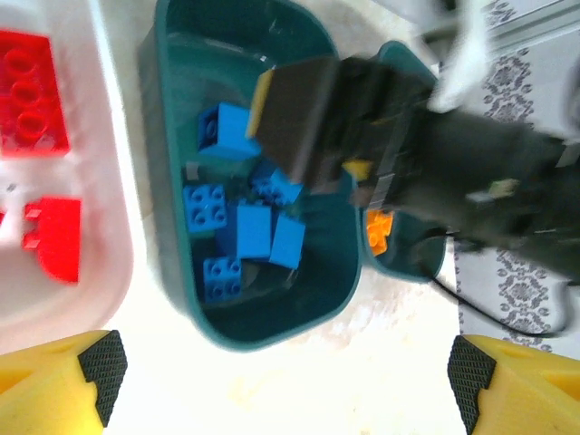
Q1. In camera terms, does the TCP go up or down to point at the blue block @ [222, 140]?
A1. Up.

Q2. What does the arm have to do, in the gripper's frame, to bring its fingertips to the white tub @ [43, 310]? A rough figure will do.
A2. Left 14 cm, down 7 cm, forward 9 cm.

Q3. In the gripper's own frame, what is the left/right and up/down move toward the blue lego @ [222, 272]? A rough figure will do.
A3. Left 5 cm, down 8 cm.

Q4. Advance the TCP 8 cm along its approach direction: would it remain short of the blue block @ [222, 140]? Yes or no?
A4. Yes.

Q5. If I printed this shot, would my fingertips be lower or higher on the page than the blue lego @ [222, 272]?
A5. Lower.

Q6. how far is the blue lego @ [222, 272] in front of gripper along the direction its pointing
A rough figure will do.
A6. 15 cm.

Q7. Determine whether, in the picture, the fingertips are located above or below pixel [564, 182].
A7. Below.

